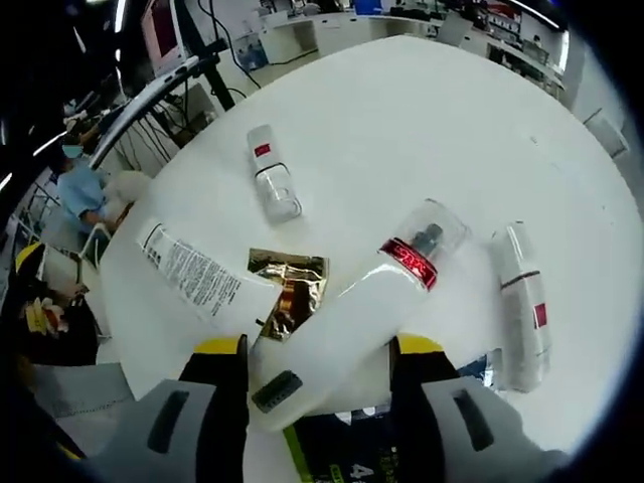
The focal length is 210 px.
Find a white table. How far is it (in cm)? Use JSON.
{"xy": [423, 121], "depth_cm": 20.2}
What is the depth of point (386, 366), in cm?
11.2
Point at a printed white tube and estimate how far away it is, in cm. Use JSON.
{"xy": [191, 273], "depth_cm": 14.7}
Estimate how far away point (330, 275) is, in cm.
14.8
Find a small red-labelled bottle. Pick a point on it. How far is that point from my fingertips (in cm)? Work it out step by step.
Where the fingertips would meet: at (336, 328), depth ~ 12.8 cm
Small red-labelled bottle: at (272, 180), depth ~ 16.6 cm
Ahead = object depth - fingertip depth = 16.6 - 12.8 = 3.8 cm
Right of the fingertips ~ -4.9 cm
Down from the fingertips ~ -10.5 cm
Total distance = sqrt(ahead**2 + right**2 + down**2) = sqrt(3.8**2 + (-4.9)**2 + (-10.5)**2) = 12.2 cm
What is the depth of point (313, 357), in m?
0.090
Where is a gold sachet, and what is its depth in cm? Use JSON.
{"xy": [287, 291], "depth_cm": 14.7}
